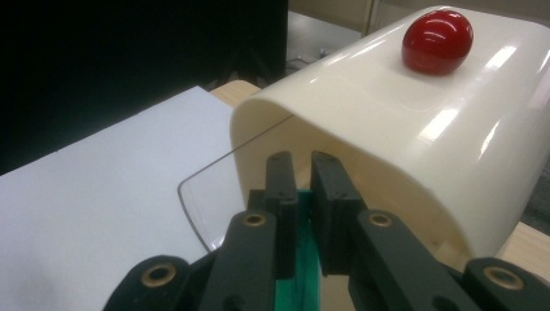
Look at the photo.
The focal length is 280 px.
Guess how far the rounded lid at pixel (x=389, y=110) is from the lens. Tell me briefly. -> Roughly 10.2 centimeters.
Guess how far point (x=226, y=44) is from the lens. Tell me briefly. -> Roughly 117.3 centimeters.
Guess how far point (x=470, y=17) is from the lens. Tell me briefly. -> Roughly 16.3 centimeters.
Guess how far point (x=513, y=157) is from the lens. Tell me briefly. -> Roughly 10.0 centimeters.
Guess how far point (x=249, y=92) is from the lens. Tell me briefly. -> Roughly 54.1 centimeters.
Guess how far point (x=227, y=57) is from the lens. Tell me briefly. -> Roughly 120.7 centimeters.
